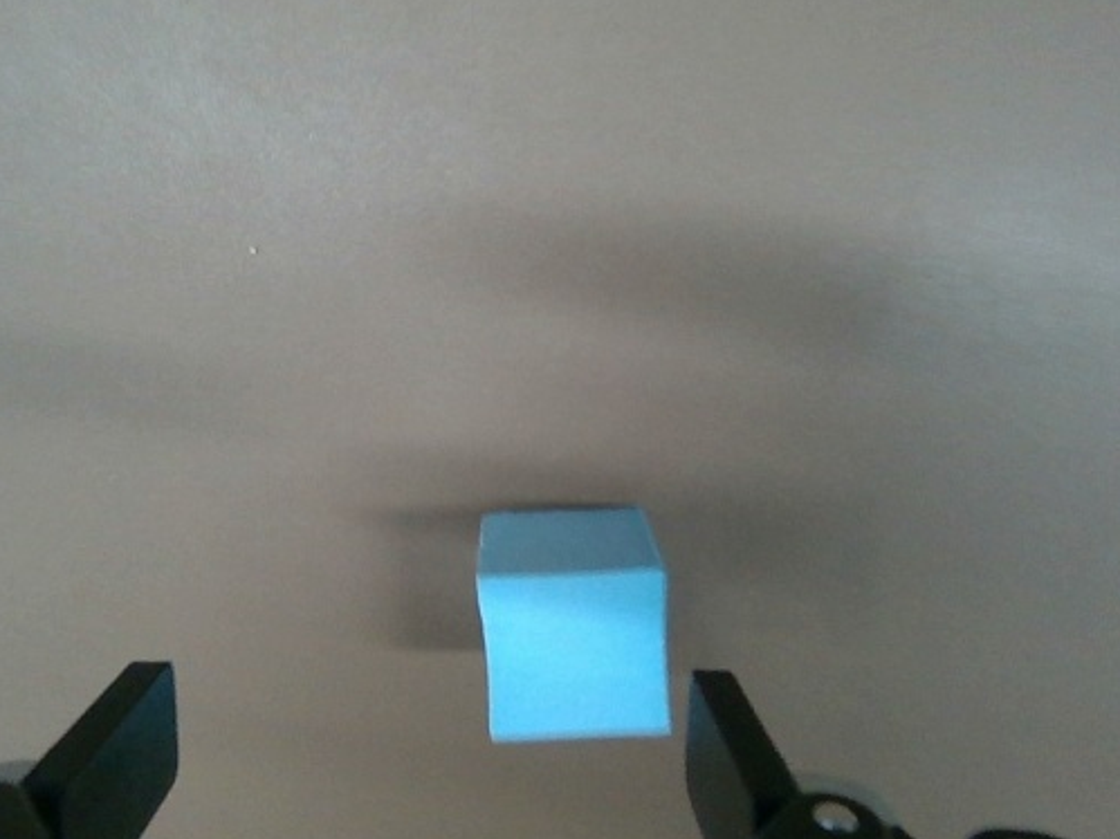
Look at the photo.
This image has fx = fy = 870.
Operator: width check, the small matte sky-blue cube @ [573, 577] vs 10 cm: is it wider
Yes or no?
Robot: No.
